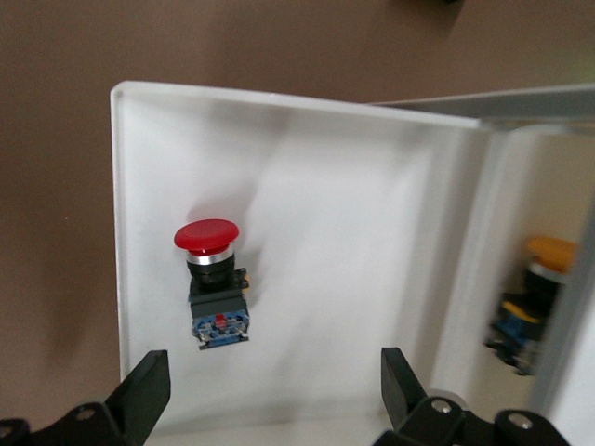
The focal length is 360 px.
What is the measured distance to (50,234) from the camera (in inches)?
13.82

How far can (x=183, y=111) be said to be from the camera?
19.9 centimetres

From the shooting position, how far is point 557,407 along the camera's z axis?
15.5cm

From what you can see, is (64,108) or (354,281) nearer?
(354,281)

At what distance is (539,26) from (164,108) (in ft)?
1.427

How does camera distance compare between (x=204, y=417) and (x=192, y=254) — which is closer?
(x=192, y=254)

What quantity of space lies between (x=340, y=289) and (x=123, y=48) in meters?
0.282

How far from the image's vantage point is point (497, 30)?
0.393 meters

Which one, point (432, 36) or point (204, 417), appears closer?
point (204, 417)

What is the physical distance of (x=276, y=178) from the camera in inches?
8.80

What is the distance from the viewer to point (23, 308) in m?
0.368

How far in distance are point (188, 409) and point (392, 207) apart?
213 mm

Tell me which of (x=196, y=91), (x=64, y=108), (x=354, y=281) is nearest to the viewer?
(x=196, y=91)

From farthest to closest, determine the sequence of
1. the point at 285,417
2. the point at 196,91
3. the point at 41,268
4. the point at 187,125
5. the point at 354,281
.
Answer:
the point at 41,268 → the point at 285,417 → the point at 354,281 → the point at 187,125 → the point at 196,91

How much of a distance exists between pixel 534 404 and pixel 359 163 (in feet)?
0.512

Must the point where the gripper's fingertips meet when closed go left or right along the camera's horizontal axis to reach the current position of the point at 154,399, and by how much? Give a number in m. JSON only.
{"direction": "left", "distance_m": 0.043}

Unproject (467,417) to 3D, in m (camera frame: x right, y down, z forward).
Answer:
(0.047, 0.055, 0.100)

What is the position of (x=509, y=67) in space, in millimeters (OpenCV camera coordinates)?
(243, -182, 412)

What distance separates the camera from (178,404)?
26.6cm

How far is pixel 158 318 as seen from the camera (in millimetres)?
239

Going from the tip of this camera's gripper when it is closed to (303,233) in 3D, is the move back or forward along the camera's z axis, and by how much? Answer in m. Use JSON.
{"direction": "forward", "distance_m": 0.078}

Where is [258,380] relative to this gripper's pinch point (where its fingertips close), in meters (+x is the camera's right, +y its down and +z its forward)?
(-0.021, 0.061, 0.113)

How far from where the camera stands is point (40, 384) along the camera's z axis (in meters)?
0.399

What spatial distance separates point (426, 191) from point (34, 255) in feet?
1.215

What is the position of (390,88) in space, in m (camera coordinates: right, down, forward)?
(0.097, -0.146, 0.386)

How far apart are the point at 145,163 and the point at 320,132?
103mm

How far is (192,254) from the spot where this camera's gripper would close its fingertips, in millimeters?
78
